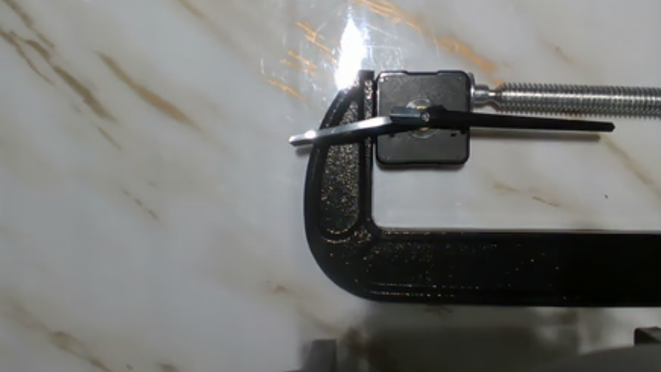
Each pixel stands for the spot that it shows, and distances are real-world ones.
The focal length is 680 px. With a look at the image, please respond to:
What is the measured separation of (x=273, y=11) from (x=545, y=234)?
215 millimetres

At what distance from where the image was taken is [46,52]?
433mm

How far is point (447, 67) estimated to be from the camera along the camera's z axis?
16.59 inches

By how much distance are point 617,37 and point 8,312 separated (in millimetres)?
413

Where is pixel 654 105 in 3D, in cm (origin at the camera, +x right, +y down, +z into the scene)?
(19.2, -4.8, 40.0)

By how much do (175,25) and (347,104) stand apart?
120mm

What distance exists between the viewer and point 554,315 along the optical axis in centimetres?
42.1

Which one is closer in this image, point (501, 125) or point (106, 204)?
point (501, 125)

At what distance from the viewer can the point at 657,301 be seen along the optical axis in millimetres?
403

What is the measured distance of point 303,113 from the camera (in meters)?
0.43

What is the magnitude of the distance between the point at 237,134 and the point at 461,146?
0.14 metres

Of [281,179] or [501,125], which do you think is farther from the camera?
[281,179]

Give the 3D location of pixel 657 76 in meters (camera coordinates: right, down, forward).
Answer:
(0.201, -0.067, 0.415)

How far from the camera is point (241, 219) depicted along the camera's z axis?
430 millimetres

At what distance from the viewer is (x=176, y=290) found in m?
0.43

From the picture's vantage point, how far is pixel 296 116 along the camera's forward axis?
42.7 centimetres

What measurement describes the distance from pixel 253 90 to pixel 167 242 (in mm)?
109

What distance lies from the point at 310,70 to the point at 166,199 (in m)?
0.12

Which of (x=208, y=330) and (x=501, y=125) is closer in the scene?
(x=501, y=125)

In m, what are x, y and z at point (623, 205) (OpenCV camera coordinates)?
(0.182, 0.012, 0.418)

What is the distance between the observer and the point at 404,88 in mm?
398
